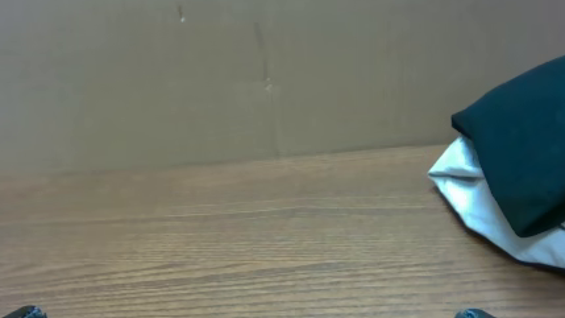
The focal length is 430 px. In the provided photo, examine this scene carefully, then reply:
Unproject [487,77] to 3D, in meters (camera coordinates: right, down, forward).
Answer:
(0.257, -0.102, 0.560)

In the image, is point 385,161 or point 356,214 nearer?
point 356,214

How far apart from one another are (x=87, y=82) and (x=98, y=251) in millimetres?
285

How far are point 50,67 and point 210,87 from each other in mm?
255

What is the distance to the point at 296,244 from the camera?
440 millimetres

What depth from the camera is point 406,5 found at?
20.92 inches

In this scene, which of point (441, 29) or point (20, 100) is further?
point (20, 100)

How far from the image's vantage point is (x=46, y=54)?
62.2 cm

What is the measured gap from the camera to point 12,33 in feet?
2.012

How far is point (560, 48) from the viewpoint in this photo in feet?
1.755

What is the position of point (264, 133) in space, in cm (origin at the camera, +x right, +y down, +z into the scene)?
(-2.9, -3.7, 63.7)

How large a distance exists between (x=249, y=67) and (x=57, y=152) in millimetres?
378

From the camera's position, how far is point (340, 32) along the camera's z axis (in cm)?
55.6

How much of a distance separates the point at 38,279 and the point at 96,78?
314 mm

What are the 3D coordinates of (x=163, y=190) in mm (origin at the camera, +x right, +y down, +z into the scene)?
(-171, 46, 602)

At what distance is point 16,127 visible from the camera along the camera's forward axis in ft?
2.275

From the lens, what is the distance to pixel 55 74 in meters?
0.635

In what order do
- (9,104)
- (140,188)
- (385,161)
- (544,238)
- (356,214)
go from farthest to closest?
(9,104), (140,188), (385,161), (356,214), (544,238)

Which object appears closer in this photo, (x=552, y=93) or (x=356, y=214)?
(x=552, y=93)

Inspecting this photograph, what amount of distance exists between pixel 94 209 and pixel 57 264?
126 mm

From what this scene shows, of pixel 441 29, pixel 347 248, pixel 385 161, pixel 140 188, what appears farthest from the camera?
pixel 140 188

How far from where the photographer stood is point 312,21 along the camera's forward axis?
21.79 inches

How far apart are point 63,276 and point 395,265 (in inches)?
13.59
